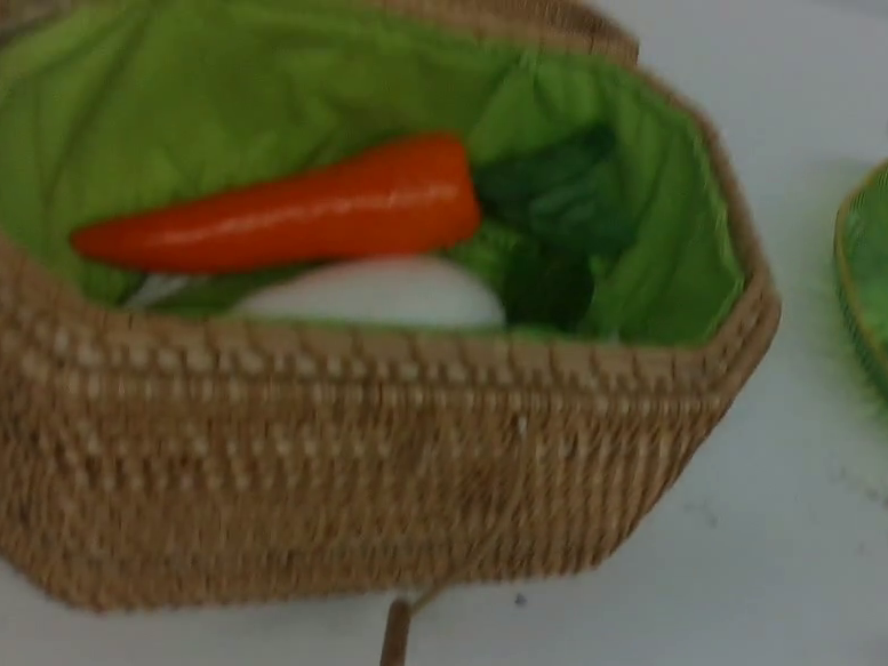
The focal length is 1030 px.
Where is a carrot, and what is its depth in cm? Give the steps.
Position in the image: (386, 203)
Opposite edges: (144, 270), (471, 180)
Size in pixels = sqrt((471 - 144)^2 + (270 - 180)^2) = 339 px
True size ≈ 12.7 cm
Depth = focal length * true size / size in pixels = 1030 * 12.7 / 339 = 38.6 cm
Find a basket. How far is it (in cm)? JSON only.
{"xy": [194, 460], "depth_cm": 29.0}
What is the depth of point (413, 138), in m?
0.407
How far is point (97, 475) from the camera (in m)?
0.283
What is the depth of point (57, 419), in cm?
26.7
